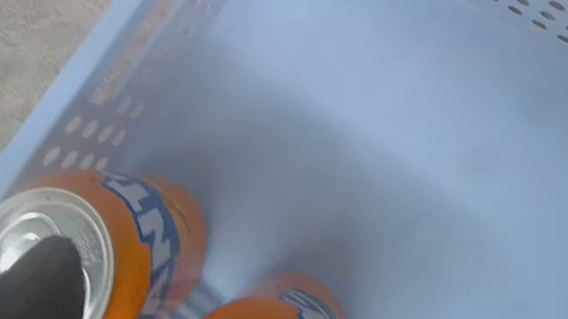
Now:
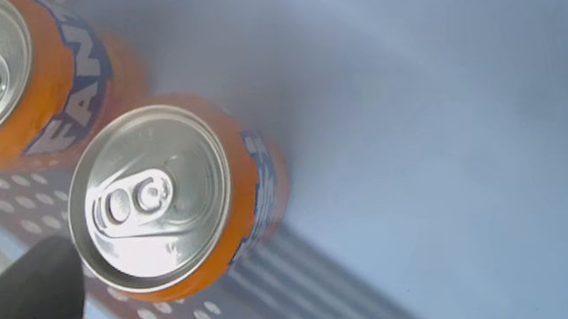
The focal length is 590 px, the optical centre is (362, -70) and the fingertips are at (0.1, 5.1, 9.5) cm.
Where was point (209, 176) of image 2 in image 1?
out of view
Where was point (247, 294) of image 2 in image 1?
out of view
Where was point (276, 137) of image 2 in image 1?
[337, 291]
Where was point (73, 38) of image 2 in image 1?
[148, 230]
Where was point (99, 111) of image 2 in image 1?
[167, 293]
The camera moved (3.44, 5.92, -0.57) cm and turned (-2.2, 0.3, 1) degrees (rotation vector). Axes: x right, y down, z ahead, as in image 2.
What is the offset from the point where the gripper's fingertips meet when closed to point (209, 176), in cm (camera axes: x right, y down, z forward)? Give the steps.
Same point in image 1: out of view, so can't triangulate
Depth by eye ~ 20.1 cm
Right of the camera ~ -5.2 cm
Down from the camera ~ 7.8 cm
From the fingertips = (right, down, depth) - fingertips = (-5.2, 7.8, 20.1) - (0.1, 5.1, 9.5) = (-5.3, 2.7, 10.6) cm
If I closed now, would that point be between the fingertips? no
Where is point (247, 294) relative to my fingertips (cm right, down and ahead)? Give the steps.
Same point in image 1: out of view, so can't triangulate
Depth by eye ~ 28.8 cm
Right of the camera ~ -5.6 cm
Down from the camera ~ 16.5 cm
From the fingertips = (right, down, depth) - fingertips = (-5.6, 16.5, 28.8) - (0.1, 5.1, 9.5) = (-5.7, 11.4, 19.3) cm
If I closed now, would that point be between the fingertips? no
